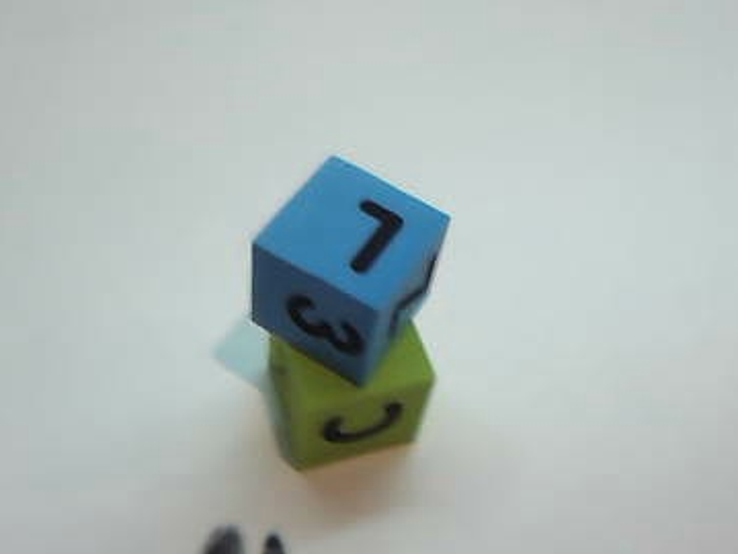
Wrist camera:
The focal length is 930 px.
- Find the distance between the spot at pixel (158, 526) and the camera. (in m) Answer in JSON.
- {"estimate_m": 0.354}
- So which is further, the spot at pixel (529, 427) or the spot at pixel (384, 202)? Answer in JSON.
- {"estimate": "spot at pixel (529, 427)"}
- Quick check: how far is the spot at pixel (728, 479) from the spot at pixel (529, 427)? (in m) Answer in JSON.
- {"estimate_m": 0.081}
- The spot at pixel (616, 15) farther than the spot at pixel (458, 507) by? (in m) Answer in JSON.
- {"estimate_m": 0.184}
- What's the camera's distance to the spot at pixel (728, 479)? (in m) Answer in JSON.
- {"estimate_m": 0.389}
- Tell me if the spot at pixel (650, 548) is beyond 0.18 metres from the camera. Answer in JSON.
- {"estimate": true}
